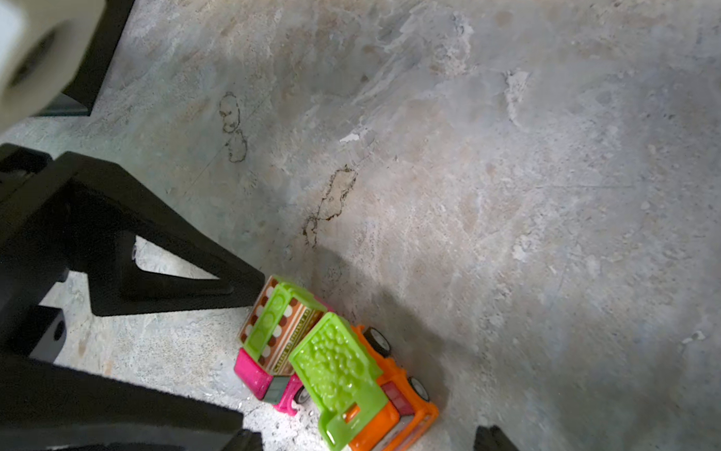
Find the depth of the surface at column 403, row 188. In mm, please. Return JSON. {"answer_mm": 158}
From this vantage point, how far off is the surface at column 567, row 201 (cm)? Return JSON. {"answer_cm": 12.7}
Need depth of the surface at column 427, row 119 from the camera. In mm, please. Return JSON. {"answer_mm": 162}
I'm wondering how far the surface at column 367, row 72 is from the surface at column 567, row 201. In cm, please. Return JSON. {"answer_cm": 11.3}
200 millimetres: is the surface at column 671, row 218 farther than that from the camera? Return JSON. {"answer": false}
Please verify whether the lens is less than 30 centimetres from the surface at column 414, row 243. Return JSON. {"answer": true}
